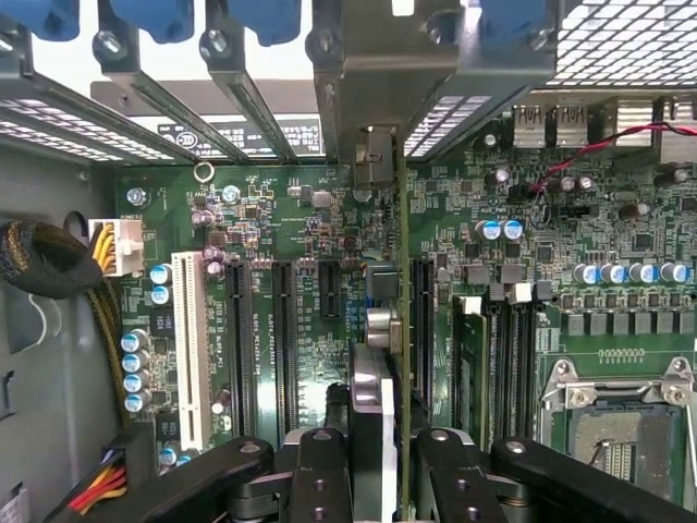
Q: Identify whichever of point [305, 459] and the green motherboard near [305, 217] lies farther from the camera. Answer in JSON.
A: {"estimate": "green motherboard near [305, 217]"}
Q: Identify whichever of point [418, 62] and point [398, 452] lies farther from the camera. Answer in JSON.
A: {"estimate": "point [398, 452]"}
Q: Identify whichever of point [319, 45] and point [578, 131] lies farther from the camera. Answer in JSON.
A: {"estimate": "point [578, 131]"}
Q: In this picture, how far from the camera is point [649, 120] in inches? Answer in JSON.
A: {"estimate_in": 6.4}
